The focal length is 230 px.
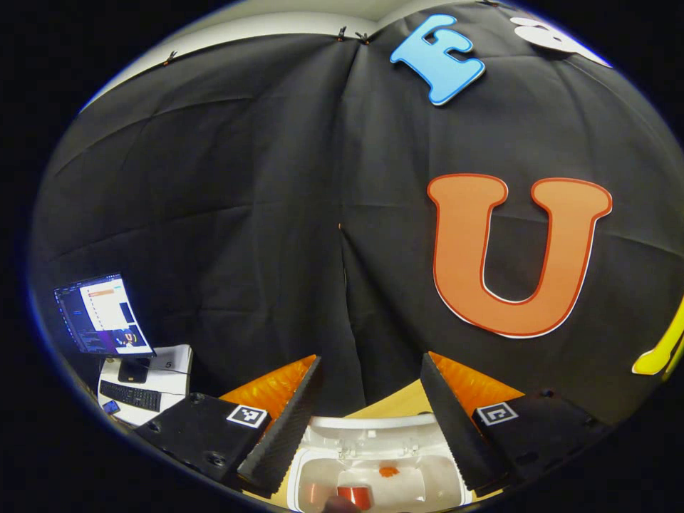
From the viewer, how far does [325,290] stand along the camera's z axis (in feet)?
2.11

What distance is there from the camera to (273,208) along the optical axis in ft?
1.87

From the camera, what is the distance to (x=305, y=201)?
57.3 centimetres

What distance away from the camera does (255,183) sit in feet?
1.78

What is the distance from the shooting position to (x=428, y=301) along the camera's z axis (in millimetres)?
414

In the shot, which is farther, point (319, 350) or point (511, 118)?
point (319, 350)

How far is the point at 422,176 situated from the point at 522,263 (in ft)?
0.84

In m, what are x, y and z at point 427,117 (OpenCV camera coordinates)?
(0.151, -0.309, 0.343)

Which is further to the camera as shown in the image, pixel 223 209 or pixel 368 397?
pixel 368 397

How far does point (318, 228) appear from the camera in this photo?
1.959 ft

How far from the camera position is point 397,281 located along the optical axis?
0.47 m

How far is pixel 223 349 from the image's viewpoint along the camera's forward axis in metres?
0.71

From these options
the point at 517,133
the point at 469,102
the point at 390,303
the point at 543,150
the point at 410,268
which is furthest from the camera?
the point at 390,303

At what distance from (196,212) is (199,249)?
12.4 centimetres

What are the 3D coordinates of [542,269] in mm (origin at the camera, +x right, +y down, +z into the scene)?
(268, 19, 219)

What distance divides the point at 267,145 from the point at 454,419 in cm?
65.9

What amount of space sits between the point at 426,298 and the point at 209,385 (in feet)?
3.49

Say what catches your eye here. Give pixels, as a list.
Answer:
- lit monitor (101, 315)
- bin (379, 484)
